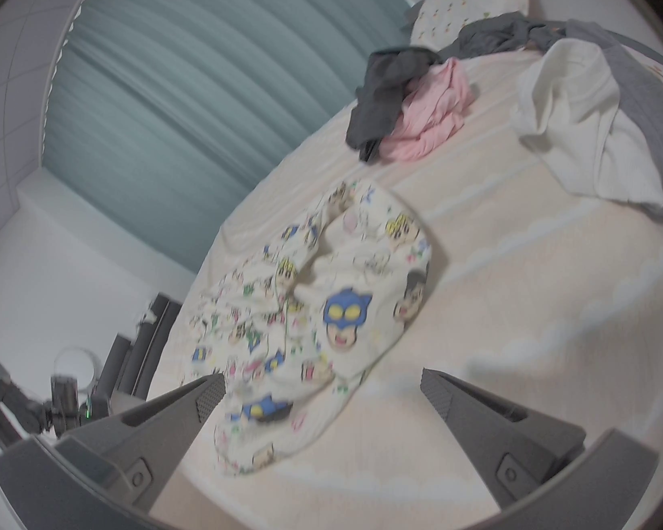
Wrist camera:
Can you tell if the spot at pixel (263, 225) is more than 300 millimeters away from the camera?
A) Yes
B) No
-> A) Yes
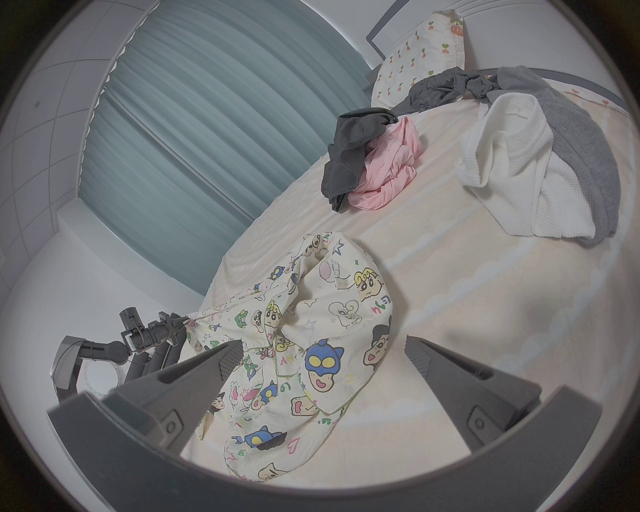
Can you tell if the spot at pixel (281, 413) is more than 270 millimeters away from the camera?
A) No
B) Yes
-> A) No
